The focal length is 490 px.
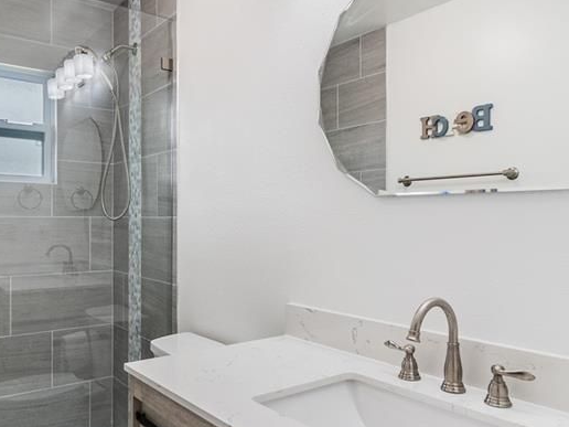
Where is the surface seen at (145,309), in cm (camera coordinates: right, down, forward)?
(-65, 45, 222)

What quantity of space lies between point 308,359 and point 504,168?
26.0 inches

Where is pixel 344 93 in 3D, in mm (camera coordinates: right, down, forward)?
(164, -338, 1418)

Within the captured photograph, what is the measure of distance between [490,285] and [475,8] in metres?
0.62

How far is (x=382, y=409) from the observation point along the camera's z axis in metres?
1.11

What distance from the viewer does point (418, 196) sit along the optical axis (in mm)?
1240

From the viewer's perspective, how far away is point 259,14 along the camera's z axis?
5.68 feet

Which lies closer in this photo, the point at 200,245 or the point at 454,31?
the point at 454,31

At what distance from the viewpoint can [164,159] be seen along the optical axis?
7.23 feet

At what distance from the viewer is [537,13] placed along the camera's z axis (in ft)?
3.49

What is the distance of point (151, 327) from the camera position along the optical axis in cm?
221

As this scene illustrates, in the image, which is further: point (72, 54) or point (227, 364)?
point (72, 54)

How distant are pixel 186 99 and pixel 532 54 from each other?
1423mm

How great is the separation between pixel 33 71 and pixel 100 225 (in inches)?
26.4

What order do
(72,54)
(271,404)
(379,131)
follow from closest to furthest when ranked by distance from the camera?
(271,404) → (379,131) → (72,54)

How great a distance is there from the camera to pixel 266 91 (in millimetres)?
1692

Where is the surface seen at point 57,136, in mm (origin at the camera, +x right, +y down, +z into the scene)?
(-920, -309, 1933)

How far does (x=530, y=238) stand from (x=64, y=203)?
5.51ft

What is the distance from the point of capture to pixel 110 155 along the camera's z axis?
2110 mm

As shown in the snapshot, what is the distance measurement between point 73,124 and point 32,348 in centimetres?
93

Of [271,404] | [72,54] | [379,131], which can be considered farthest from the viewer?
[72,54]

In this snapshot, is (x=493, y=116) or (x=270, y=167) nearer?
(x=493, y=116)

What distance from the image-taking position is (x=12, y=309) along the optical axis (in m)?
1.86
